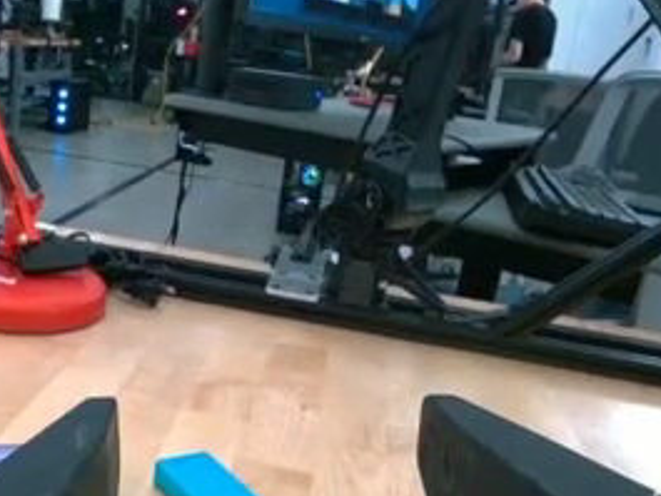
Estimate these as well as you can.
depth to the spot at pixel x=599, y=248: 98.2 cm
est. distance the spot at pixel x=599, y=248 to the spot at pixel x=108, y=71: 447.5 cm
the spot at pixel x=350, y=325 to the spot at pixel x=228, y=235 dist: 243.8 cm
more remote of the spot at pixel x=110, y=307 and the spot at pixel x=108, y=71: The spot at pixel x=108, y=71
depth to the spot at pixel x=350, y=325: 76.5 cm
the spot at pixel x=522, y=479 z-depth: 8.2 cm
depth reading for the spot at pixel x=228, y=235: 316.2 cm
